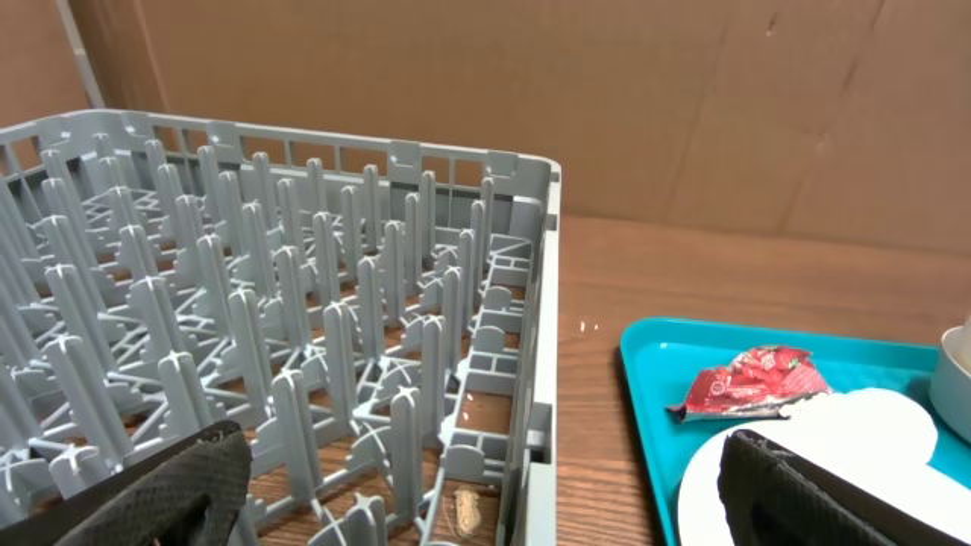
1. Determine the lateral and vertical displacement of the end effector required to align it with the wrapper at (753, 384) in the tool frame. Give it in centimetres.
Right: 18.2 cm; down: 14.2 cm
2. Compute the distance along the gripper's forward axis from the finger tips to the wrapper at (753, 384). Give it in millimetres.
197 mm
